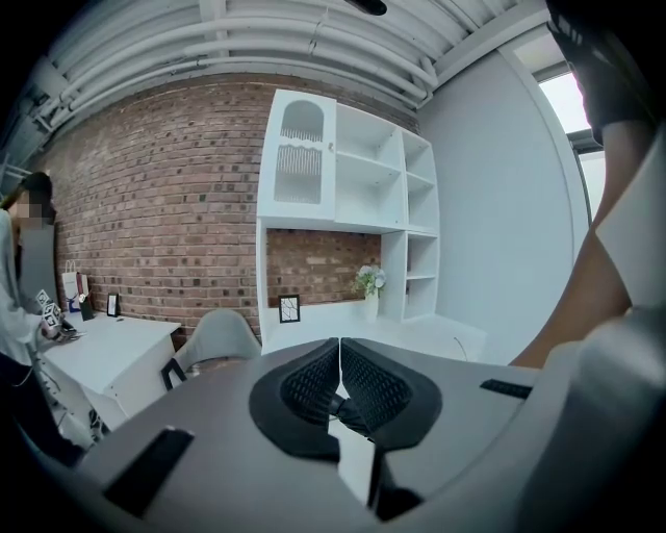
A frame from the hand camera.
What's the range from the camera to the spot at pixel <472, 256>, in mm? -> around 878 mm
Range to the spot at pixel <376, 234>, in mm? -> around 1041 mm
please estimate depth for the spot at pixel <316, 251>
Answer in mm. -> around 905 mm
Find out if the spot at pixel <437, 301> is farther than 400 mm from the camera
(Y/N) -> Y
